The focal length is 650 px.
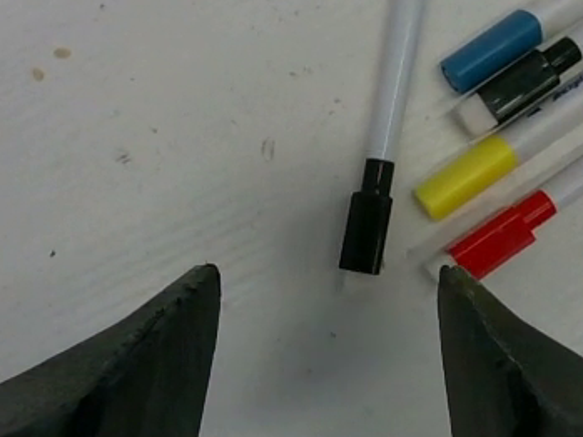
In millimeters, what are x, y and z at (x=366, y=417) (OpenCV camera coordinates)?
(23, 60, 200)

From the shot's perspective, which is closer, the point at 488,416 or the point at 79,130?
the point at 488,416

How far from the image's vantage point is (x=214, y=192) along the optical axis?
7.99 inches

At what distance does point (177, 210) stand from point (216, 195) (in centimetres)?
1.3

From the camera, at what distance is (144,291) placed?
20.6cm

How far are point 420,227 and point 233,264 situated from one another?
0.06m

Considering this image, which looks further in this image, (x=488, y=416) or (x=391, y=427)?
(x=391, y=427)

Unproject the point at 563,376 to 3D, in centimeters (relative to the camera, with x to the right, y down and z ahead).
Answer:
(3.7, 2.1, 8.6)

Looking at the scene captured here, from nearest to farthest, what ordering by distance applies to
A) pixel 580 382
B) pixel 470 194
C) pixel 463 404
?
pixel 580 382 < pixel 463 404 < pixel 470 194

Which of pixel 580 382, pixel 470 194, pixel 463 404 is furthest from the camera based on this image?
pixel 470 194

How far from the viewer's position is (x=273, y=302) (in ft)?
0.66

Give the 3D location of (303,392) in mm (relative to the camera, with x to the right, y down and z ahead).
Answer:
(4, 52, 202)

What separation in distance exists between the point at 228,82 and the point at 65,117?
5.1cm

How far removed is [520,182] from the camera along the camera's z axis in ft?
0.63

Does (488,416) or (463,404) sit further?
(463,404)

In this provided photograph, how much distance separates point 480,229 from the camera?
0.612ft

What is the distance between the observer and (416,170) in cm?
19.6

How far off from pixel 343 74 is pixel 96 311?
0.10 metres

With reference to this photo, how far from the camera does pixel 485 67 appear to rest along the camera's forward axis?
0.608 ft

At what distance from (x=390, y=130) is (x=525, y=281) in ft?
0.20

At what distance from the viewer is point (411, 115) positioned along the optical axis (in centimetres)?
19.6

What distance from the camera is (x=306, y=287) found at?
201mm

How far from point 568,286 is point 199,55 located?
134 millimetres
